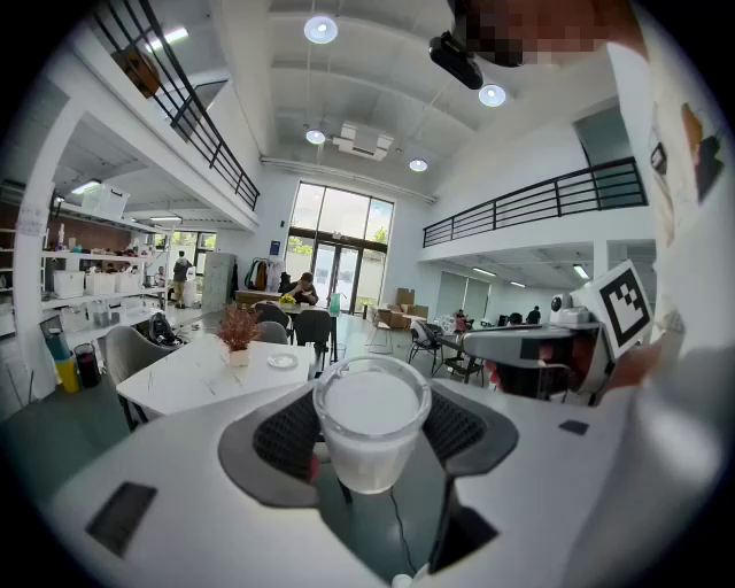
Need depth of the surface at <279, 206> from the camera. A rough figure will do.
4.9 meters
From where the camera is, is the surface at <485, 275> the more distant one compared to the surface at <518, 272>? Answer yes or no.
yes
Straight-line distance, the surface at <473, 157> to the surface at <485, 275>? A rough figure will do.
5.1 meters
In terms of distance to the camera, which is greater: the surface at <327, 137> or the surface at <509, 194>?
the surface at <327, 137>
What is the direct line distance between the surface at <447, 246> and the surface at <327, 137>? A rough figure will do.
4.8 meters
